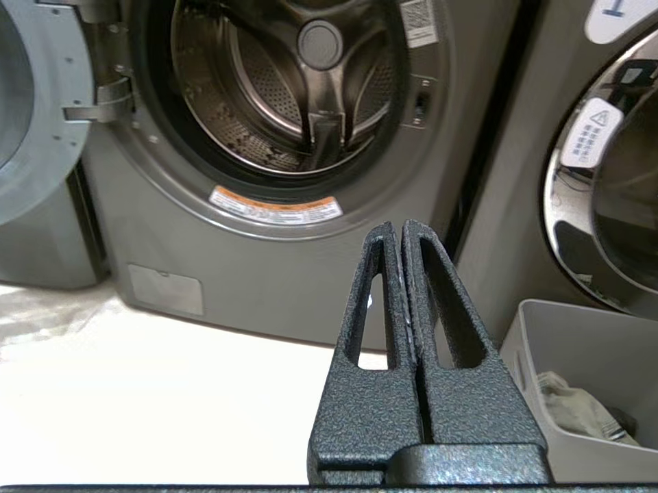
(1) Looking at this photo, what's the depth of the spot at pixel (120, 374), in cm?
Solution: 94.9 centimetres
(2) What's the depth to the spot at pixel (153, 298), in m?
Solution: 1.036 metres
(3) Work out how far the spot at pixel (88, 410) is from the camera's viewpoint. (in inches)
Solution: 34.8 inches
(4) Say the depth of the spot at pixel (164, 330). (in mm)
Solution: 1048 millimetres
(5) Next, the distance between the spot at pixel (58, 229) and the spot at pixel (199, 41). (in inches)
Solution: 21.5 inches
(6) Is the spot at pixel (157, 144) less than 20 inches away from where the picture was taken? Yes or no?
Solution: no
